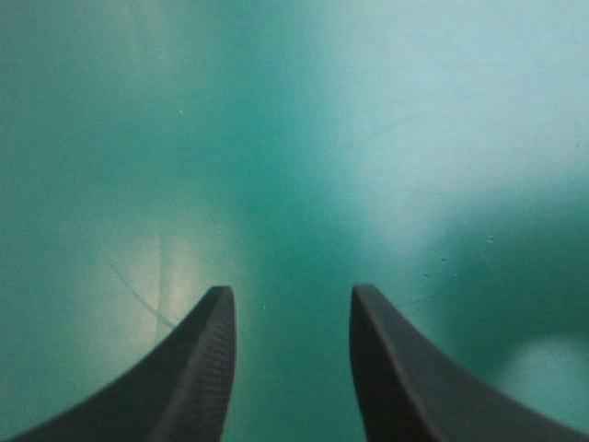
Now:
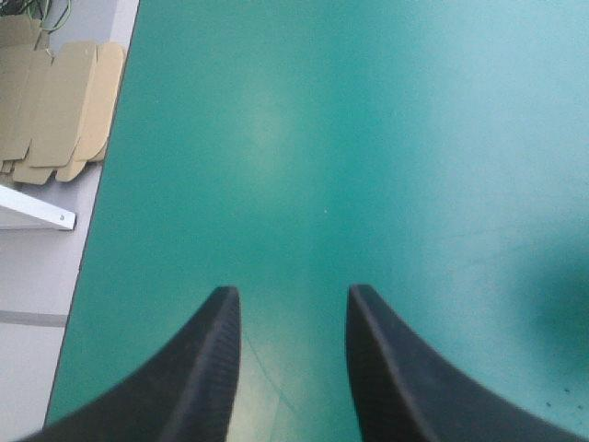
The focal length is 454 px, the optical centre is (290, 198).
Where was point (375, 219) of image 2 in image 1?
[235, 110]
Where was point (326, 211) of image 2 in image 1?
[178, 108]
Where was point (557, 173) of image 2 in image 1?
[422, 30]
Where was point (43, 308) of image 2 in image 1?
out of view
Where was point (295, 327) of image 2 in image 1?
[164, 245]
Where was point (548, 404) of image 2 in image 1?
[423, 274]
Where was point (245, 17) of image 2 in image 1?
out of view
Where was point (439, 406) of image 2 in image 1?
on the gripper
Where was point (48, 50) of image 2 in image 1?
out of view
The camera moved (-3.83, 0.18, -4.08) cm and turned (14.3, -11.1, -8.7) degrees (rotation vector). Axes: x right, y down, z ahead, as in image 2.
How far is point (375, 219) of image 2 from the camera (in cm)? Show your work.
In image 1: (235, 110)
Lens distortion: small
Corrected for the turn = (235, 110) rotated by (-14.3, 11.1, 8.7) degrees = (329, 224)
Disparity in x = 329 - 375 = -46 px
Pixels from centre = 329 - 290 = 39 px
Depth = (focal length * move right - pixels from centre * move ahead) / disparity = (454 * (-3.83) - 39 * (-4.08)) / (-46) = (-1738.82 - (-159.12)) / (-46) = -1579.7 / (-46) = 34.3 cm
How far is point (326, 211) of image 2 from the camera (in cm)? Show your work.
In image 1: (178, 108)
Lens distortion: small
Corrected for the turn = (178, 108) rotated by (-14.3, 11.1, 8.7) degrees = (275, 215)
Disparity in x = 275 - 326 = -51 px
Pixels from centre = 275 - 290 = -15 px
Depth = (focal length * move right - pixels from centre * move ahead) / disparity = (454 * (-3.83) - (-15) * (-4.08)) / (-51) = (-1738.82 - 61.2) / (-51) = -1800.02 / (-51) = 35.3 cm
